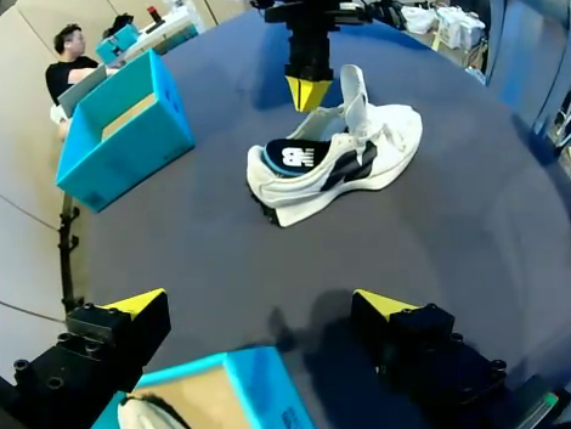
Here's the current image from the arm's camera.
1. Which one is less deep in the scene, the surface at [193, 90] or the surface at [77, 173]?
the surface at [77, 173]
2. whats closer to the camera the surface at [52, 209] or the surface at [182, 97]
the surface at [182, 97]
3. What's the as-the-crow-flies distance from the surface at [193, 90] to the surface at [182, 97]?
1.4 in
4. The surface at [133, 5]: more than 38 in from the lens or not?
yes
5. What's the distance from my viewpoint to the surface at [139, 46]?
50.4 in
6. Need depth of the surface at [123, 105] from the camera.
25.3 in
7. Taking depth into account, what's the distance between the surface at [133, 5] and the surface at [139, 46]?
28.2 in
